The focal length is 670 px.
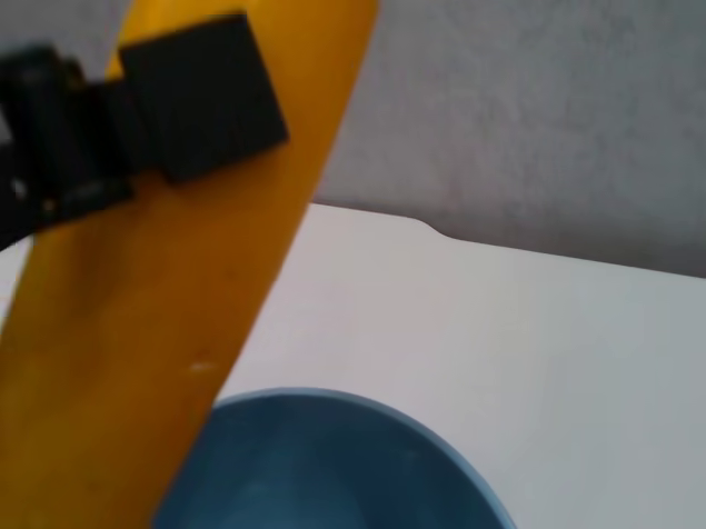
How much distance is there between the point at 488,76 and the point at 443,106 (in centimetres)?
4.8

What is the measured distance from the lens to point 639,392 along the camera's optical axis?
0.40 m

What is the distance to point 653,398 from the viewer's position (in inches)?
15.45

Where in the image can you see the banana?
[166,331]

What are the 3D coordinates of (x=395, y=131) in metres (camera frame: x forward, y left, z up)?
(0.589, -0.037, 0.116)

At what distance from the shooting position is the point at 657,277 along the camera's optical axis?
486 millimetres

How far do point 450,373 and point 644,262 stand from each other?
209 millimetres

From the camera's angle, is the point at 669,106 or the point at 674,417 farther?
the point at 669,106

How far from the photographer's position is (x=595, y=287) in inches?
19.20

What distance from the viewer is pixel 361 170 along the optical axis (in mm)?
635

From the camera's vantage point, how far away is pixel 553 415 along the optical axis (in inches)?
15.47

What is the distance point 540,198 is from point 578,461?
0.25m

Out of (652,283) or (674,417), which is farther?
(652,283)

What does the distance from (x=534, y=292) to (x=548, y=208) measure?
0.307 ft

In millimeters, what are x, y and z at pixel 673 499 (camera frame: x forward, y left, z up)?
(335, -159, -117)

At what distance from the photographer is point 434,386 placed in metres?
0.43

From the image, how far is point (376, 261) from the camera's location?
0.56 meters

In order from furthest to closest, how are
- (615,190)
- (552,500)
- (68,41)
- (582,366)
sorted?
(68,41)
(615,190)
(582,366)
(552,500)
